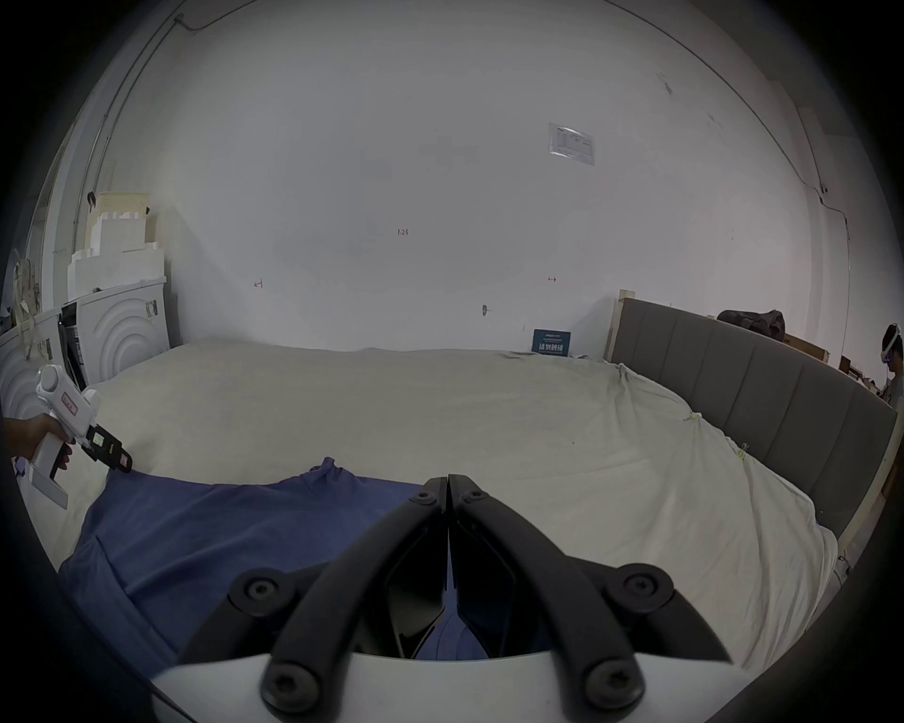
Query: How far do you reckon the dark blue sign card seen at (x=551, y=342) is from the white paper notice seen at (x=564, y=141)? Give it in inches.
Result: About 35.9 inches, straight-line.
